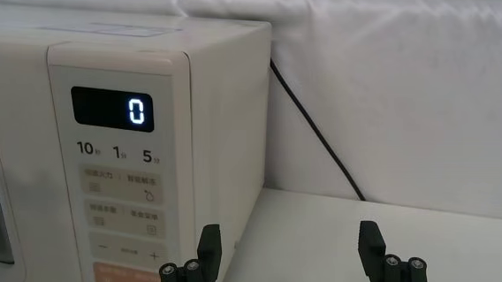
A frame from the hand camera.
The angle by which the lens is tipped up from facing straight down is 67°.
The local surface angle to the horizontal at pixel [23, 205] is 90°.
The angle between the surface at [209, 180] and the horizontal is 89°.
